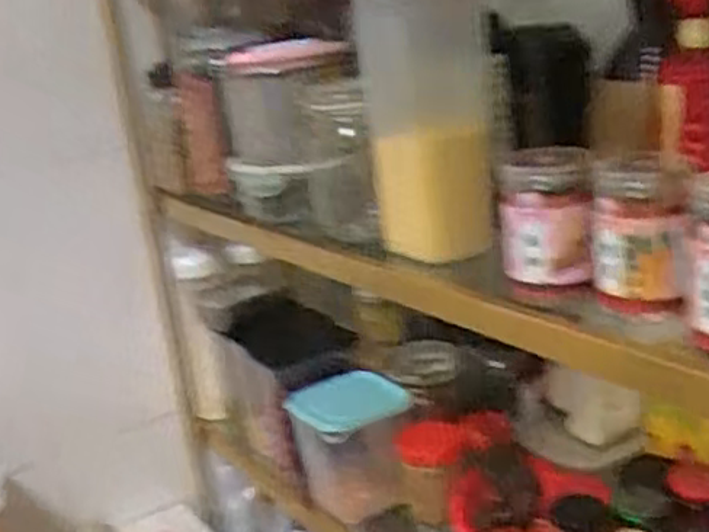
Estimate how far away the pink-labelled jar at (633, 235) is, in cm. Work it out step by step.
Opposite edges: (637, 152), (639, 314)
Actual size: about 11.7 cm
Apparent size = sqrt((639 - 637)^2 + (314 - 152)^2) = 162 px
Focal length: about 890 px
Depth = focal length * actual size / apparent size = 890 * 11.7 / 162 = 64.3 cm
